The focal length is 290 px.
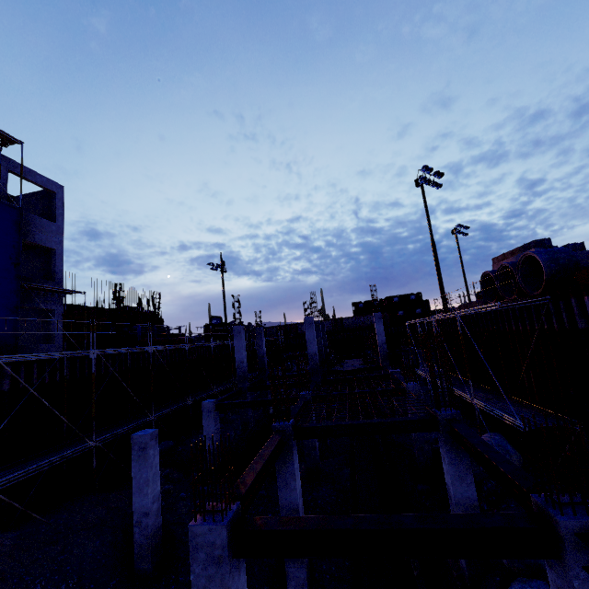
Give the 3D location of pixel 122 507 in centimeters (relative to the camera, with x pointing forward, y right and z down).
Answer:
(1208, -704, 874)

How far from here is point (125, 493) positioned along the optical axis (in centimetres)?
1280

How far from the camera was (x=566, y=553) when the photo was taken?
3.61m

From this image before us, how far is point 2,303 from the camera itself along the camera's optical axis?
14.4m

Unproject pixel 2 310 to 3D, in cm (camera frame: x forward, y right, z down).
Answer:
(1434, -1422, 78)

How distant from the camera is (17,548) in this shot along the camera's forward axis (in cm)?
953

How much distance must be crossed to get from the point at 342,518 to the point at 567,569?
2758 millimetres

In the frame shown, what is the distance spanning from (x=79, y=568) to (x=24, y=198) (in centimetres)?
2300

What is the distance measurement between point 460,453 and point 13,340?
19.8 metres

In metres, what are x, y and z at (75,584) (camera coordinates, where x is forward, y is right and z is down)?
(9.01, -6.71, 8.88)

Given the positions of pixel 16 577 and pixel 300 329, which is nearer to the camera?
pixel 16 577

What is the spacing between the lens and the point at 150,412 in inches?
712

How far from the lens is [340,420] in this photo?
24.9 m

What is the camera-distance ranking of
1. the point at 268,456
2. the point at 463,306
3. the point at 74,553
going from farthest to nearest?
1. the point at 463,306
2. the point at 74,553
3. the point at 268,456

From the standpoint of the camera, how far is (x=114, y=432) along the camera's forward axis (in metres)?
14.0

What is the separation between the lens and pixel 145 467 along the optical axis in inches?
388

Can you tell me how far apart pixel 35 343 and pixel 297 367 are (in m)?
17.7

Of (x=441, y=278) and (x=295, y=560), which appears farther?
(x=441, y=278)

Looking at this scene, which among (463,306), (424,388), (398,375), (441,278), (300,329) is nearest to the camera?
(398,375)

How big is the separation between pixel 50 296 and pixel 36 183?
7.30 metres

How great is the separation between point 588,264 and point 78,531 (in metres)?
23.3

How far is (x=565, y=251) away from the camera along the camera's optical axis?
10.7 m

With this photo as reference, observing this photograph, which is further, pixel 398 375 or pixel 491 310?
pixel 398 375
